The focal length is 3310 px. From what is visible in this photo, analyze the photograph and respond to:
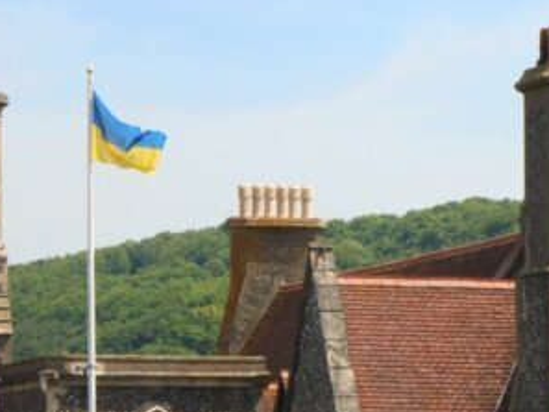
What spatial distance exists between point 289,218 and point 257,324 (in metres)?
3.56

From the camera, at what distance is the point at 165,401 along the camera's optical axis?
53.8m

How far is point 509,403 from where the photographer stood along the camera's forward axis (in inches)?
2017

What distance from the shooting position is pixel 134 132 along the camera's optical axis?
2138 inches

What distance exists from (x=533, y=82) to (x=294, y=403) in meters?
7.26

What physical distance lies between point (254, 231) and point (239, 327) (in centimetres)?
207

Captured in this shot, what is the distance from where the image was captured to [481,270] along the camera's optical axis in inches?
2268

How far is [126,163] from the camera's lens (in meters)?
54.3

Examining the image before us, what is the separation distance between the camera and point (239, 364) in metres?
54.3

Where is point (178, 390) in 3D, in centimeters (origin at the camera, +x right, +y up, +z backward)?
(-156, -300, -5395)

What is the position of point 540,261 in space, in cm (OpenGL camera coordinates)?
(392, -82, -4869)

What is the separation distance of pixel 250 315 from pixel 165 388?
1261cm

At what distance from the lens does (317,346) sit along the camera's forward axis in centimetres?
5180

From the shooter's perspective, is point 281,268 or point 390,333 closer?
point 390,333

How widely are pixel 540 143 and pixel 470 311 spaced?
15.3 ft

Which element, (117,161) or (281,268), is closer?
(117,161)

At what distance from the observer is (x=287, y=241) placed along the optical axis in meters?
67.1

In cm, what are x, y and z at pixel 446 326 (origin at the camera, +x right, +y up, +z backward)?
(272, -190, -5240)

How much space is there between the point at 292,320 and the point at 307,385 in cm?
839

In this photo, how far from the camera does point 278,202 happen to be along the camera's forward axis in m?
67.3

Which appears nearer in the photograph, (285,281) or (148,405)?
(148,405)
